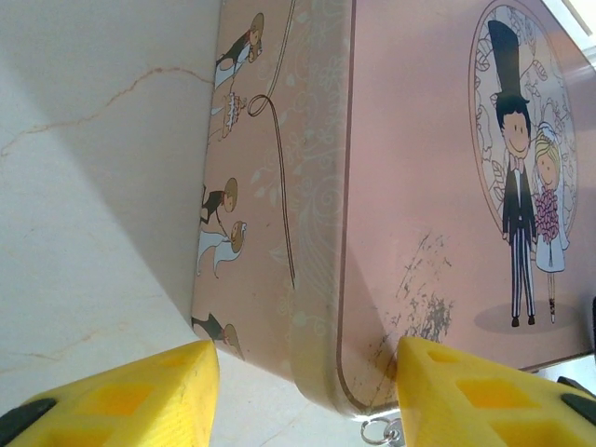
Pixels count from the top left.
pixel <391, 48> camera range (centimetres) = 10.1
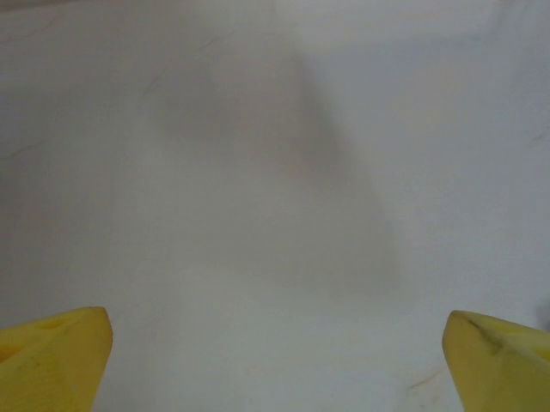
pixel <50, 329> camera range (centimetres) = 7.5
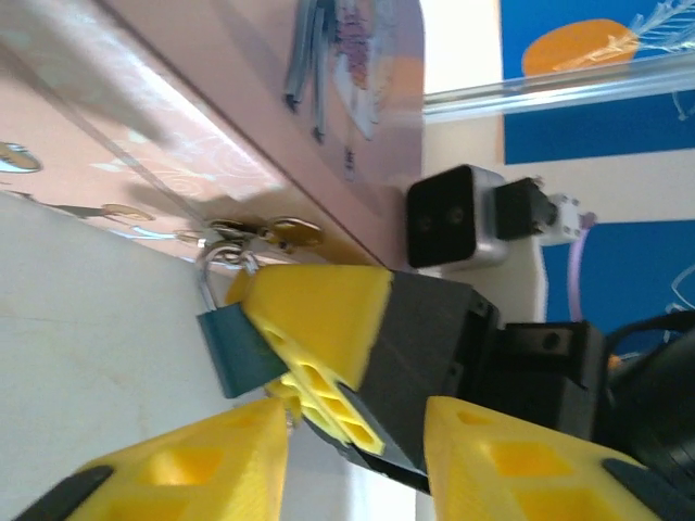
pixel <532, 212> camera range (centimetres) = 16.5
